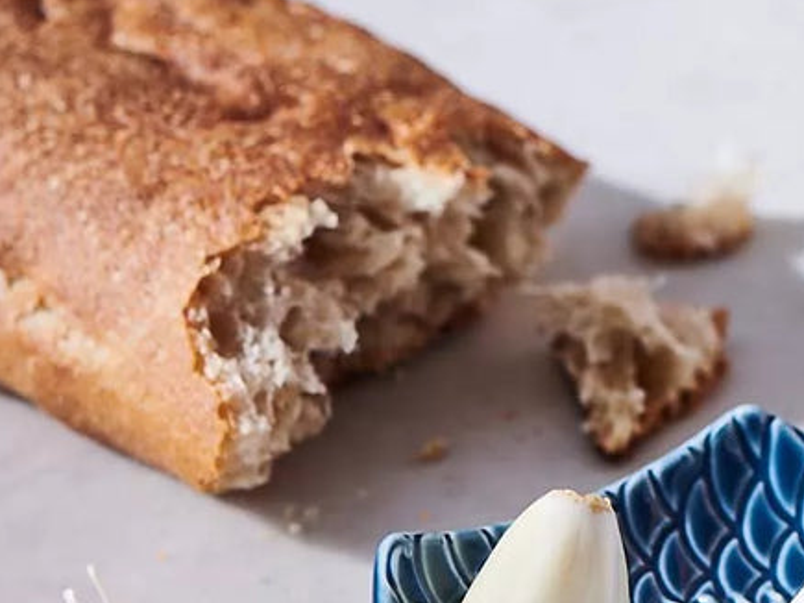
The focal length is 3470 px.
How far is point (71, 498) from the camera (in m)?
0.57
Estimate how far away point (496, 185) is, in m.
0.60
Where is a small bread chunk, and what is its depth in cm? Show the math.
Position in the image: (631, 356)
Edge pixels: (535, 298), (703, 394)
Size in pixels = sqrt((703 - 535)**2 + (394 - 298)**2) = 193 px
Actual size ~ 3.3 cm
Depth = focal length * actual size / size in pixels = 3470 * 3.3 / 193 = 59.3 cm
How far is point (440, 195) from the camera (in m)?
0.58
